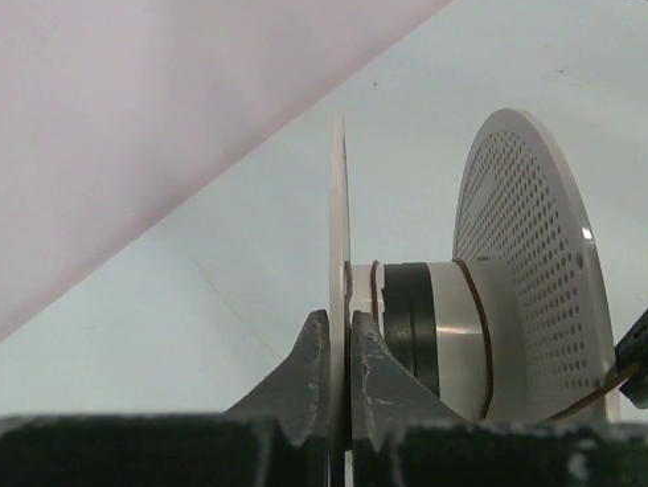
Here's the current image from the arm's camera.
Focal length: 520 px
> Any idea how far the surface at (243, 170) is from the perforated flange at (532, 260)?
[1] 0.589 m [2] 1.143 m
[1] 0.589 m
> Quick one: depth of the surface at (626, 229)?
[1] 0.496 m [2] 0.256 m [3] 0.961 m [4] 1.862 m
[1] 0.496 m
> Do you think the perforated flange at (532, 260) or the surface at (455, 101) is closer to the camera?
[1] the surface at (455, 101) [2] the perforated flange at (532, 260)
[2] the perforated flange at (532, 260)
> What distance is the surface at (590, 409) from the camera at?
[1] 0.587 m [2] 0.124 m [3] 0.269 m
[2] 0.124 m
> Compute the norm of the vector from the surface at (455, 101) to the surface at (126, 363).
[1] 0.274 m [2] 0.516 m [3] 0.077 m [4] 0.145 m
[2] 0.516 m
